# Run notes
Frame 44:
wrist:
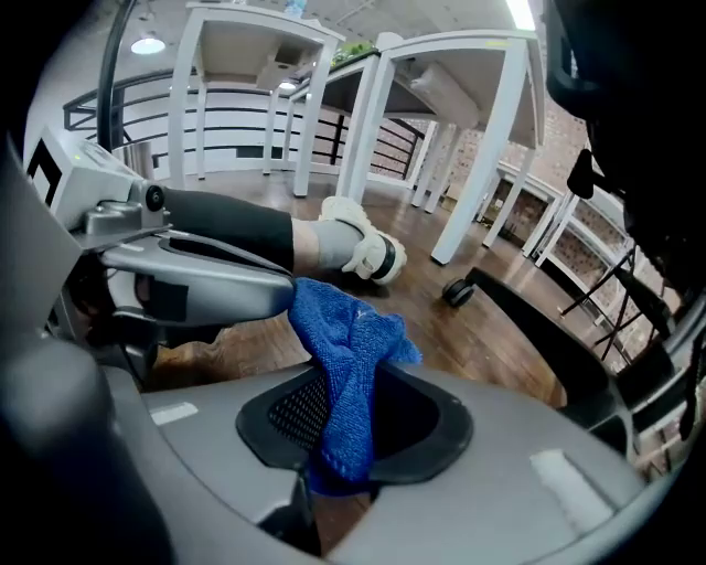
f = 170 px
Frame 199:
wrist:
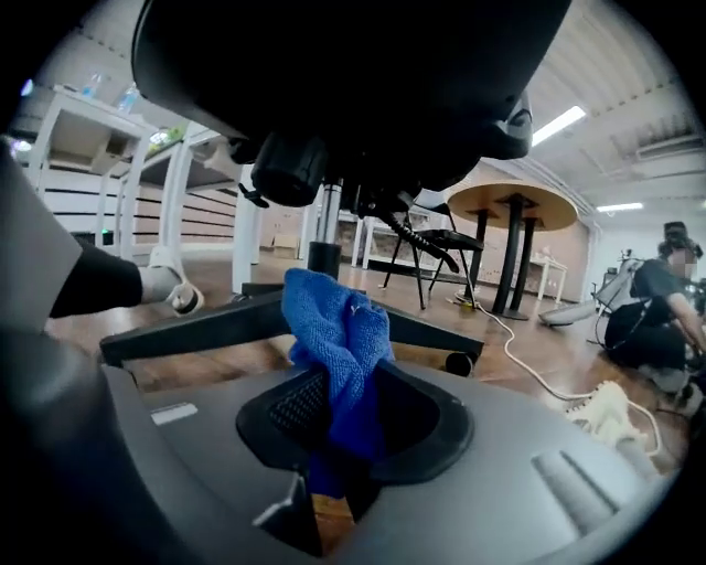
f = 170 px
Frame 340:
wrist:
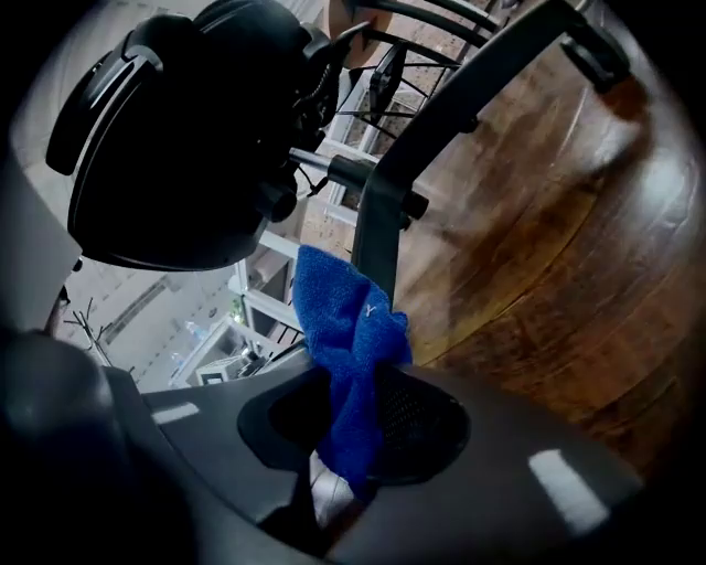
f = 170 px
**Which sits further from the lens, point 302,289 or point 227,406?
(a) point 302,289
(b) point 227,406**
a

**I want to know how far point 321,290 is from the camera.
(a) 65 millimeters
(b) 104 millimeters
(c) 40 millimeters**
b

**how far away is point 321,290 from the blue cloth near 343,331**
29 millimeters

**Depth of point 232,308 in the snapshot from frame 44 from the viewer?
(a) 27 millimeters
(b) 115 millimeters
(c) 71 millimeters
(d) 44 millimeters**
c

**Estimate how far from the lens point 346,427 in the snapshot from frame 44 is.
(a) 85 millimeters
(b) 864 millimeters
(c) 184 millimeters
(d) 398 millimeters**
a

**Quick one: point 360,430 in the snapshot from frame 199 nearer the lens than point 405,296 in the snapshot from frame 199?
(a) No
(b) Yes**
b

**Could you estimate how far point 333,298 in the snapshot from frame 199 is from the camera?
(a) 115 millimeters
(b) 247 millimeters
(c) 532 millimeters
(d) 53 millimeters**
a

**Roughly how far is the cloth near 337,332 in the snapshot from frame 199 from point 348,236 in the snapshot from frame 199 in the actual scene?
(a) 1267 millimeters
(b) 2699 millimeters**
b

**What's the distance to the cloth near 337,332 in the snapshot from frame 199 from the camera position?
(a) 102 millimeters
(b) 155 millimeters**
a

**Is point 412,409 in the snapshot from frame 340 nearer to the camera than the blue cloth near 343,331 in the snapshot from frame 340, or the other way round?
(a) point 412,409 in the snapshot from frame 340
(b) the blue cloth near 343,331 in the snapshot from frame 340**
a

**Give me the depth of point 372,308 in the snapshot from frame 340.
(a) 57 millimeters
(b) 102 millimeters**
b

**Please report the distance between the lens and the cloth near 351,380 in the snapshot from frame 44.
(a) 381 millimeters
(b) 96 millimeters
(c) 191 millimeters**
b

